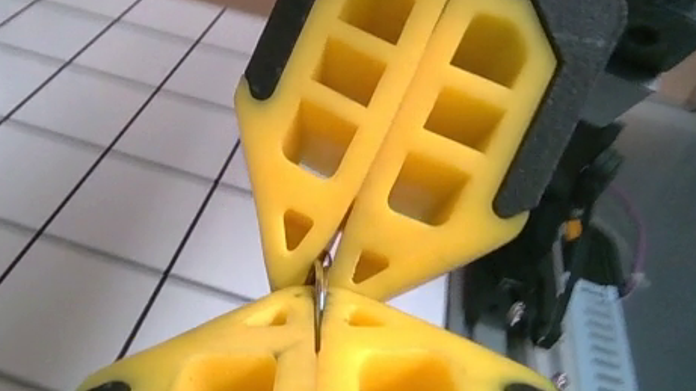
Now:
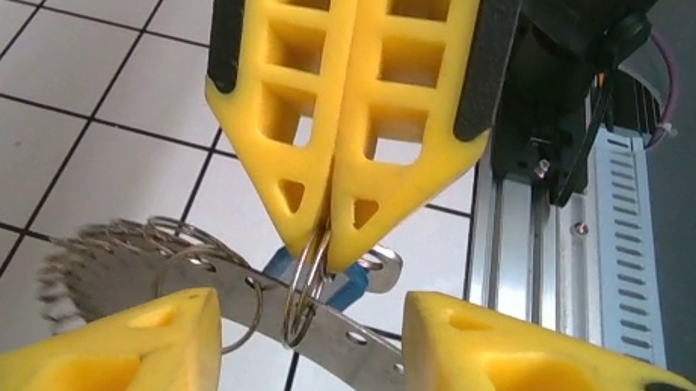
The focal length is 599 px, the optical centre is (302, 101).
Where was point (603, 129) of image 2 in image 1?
[575, 276]
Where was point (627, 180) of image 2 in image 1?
[605, 330]
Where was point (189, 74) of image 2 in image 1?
[151, 196]
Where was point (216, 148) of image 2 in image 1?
[171, 272]
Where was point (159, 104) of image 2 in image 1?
[115, 224]
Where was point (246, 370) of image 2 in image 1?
out of view
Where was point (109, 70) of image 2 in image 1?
[67, 185]
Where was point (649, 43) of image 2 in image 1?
[613, 195]
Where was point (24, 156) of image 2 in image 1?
out of view
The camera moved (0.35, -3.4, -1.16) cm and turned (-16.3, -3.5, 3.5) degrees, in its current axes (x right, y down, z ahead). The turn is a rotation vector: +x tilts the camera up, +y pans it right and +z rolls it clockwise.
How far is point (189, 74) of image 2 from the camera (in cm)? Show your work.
In image 1: (151, 196)
Lens distortion: small
Without the rotation = (151, 196) rotated by (16.3, 3.5, -3.5) degrees = (191, 32)
Shift in y = 32 - 74 = -42 px
Pixels from centre = 32 - 101 = -69 px
Depth = (focal length · move down - pixels from centre · move ahead) / shift = (599 · (-3.4) - (-69) · (-1.16)) / (-42) = (-2036.6 - 80.04) / (-42) = -2116.64 / (-42) = 50.4 cm
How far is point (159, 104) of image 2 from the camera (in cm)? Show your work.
In image 1: (115, 224)
Lens distortion: small
Without the rotation = (115, 224) rotated by (16.3, 3.5, -3.5) degrees = (160, 61)
Shift in y = 61 - 104 = -43 px
Pixels from centre = 61 - 101 = -40 px
Depth = (focal length · move down - pixels from centre · move ahead) / shift = (599 · (-3.4) - (-40) · (-1.16)) / (-43) = (-2036.6 - 46.4) / (-43) = -2083 / (-43) = 48.4 cm
